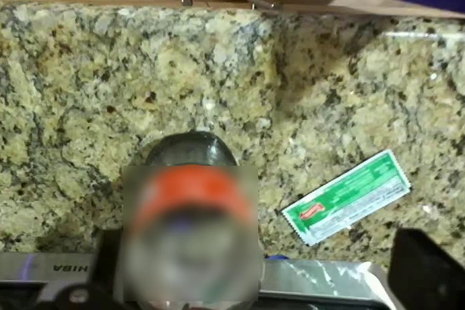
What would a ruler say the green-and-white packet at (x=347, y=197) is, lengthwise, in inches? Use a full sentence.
In real life, the green-and-white packet at (x=347, y=197) is about 3.8 inches long.
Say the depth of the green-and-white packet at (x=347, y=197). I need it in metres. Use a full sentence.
The distance between the lens and the green-and-white packet at (x=347, y=197) is 0.399 metres.
